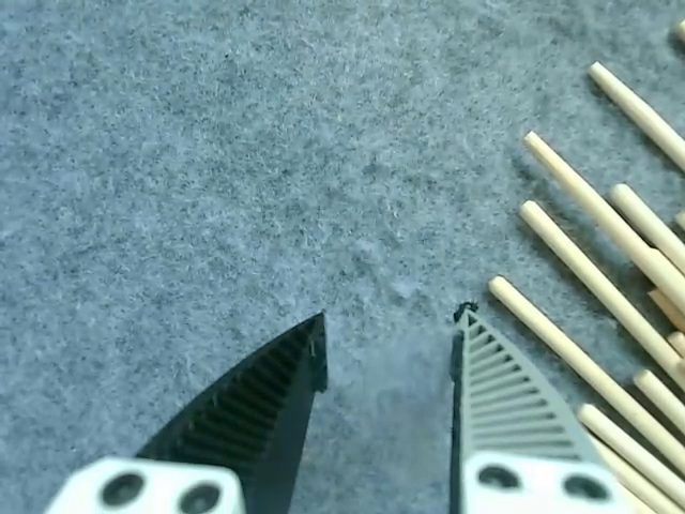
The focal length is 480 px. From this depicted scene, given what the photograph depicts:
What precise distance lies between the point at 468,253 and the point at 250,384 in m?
0.08

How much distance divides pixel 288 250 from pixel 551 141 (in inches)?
3.48

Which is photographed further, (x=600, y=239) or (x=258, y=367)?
(x=600, y=239)

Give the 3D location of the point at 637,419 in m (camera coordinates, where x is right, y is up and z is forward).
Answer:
(0.086, -0.047, 0.141)

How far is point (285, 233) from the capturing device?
0.508 ft

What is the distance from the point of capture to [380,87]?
0.510 ft

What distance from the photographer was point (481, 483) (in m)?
0.07

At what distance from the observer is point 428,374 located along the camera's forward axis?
0.15 metres

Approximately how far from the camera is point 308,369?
0.12 meters

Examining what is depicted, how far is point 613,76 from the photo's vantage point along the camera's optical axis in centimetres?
14.5

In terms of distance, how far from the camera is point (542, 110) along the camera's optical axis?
150mm

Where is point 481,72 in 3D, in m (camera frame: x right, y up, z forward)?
(0.044, 0.058, 0.153)

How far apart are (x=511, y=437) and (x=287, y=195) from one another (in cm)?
9.9

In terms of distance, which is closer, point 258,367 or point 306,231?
point 258,367

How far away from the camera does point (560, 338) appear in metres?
0.14

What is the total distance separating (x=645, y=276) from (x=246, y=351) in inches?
4.87

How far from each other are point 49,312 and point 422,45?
150mm

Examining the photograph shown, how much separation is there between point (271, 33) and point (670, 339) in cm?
15.5

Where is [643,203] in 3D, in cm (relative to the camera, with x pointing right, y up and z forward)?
(8.8, 1.5, 14.1)

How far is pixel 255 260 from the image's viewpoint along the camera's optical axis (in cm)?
15.5
